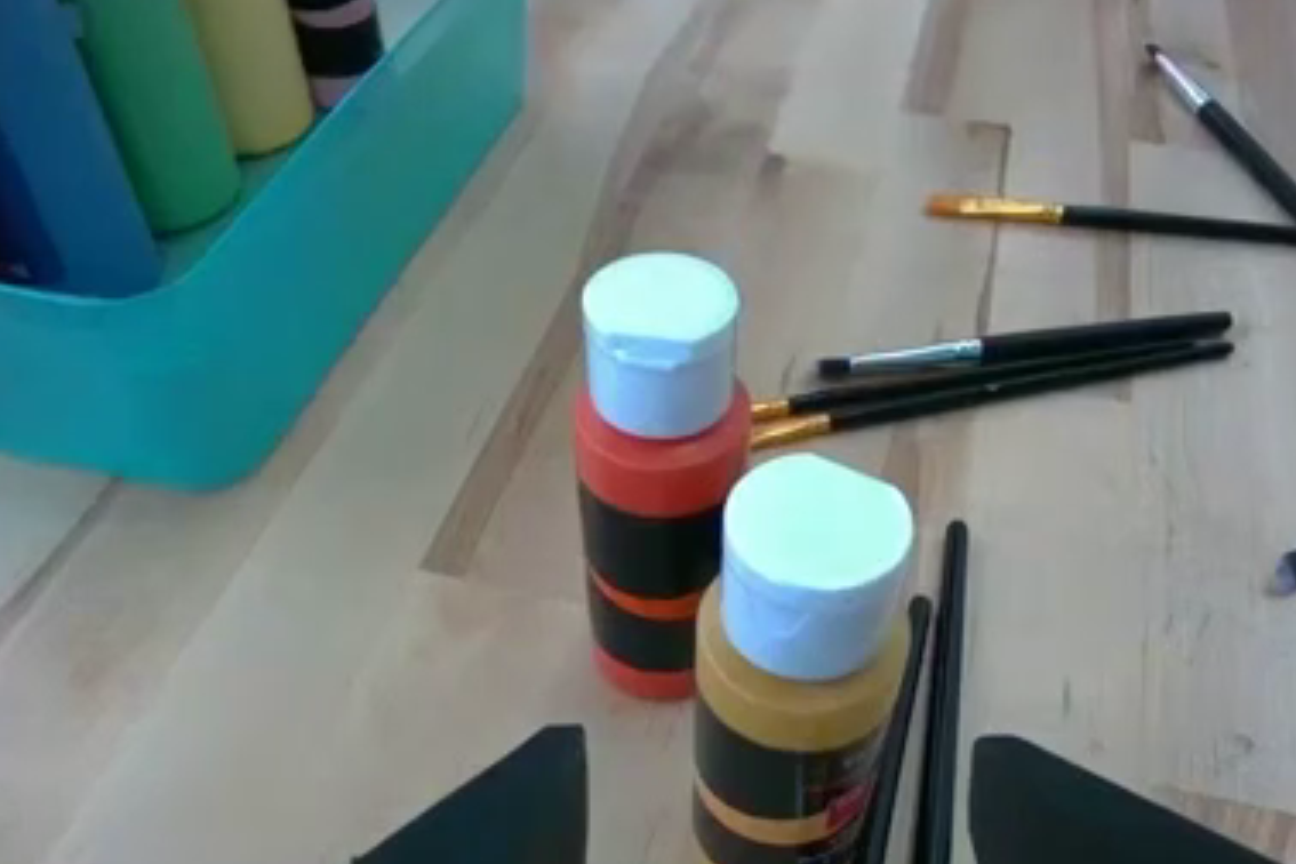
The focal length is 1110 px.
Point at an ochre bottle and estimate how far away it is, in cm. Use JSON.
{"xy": [804, 625], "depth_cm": 16.1}
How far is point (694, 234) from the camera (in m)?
0.371
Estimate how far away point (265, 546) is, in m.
0.279
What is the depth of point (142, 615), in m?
0.269
